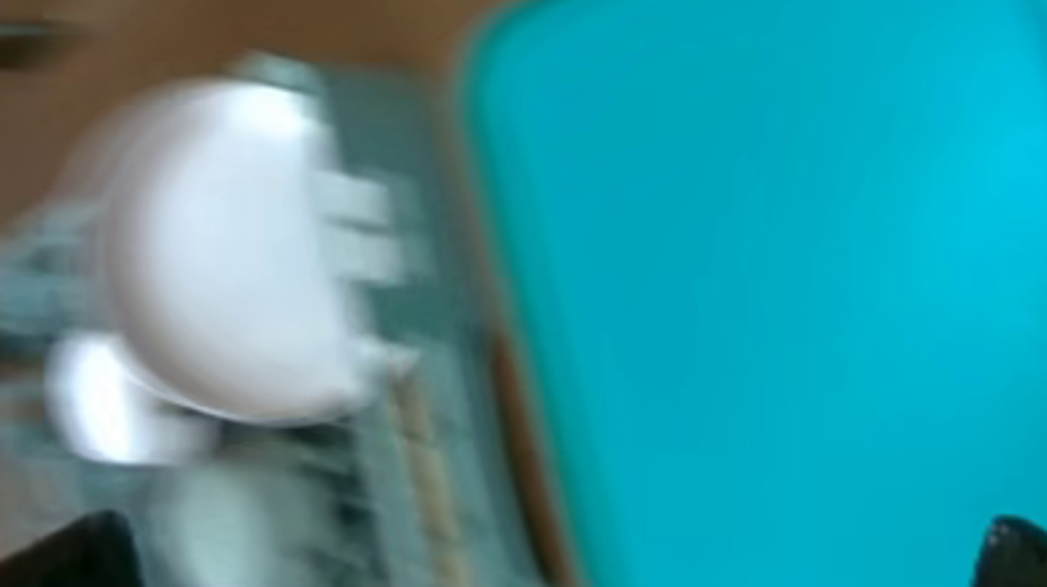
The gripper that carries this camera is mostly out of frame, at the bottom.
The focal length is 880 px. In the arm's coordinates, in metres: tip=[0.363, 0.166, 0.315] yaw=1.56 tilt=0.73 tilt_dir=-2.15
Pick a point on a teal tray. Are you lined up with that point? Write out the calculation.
Teal tray: pixel (862, 316)
Going straight down, the gripper lands at: (1035, 290)
Error right in the picture ≈ -0.071 m
Error up in the picture ≈ -0.017 m
Picture right, in the arm's axes = (cos(yaw), sin(yaw)) = (cos(1.56), sin(1.56)) = (0.011, 1.000)
Picture up, in the arm's axes = (-sin(yaw), cos(yaw)) = (-1.000, 0.011)
Move = error right × picture right + error up × picture up = -0.071 × (0.011, 1.000) + (-0.017) × (-1.000, 0.011) = (0.016, -0.071) m
Goal = tip + move = (0.363, 0.166) + (0.016, -0.071) = (0.379, 0.095) m
Distance to move = √(0.016² + (-0.071)²) = 0.073 m
Lined up (within 0.02 m)? 0.073 ≥ 0.02, so no
